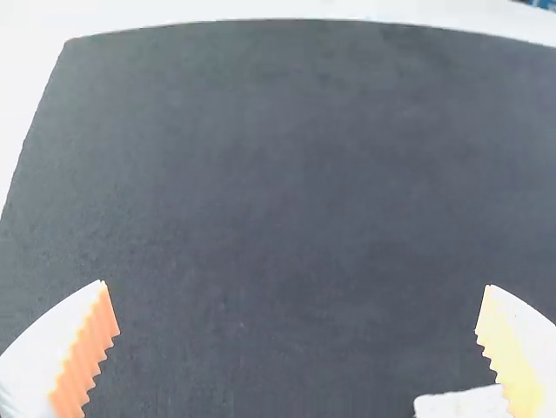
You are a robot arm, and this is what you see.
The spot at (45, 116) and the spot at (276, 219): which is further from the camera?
The spot at (45, 116).

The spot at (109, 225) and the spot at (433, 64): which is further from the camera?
The spot at (433, 64).

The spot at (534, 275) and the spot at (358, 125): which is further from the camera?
The spot at (358, 125).

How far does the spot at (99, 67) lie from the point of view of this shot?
601mm.

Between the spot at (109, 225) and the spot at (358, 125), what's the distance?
289mm.

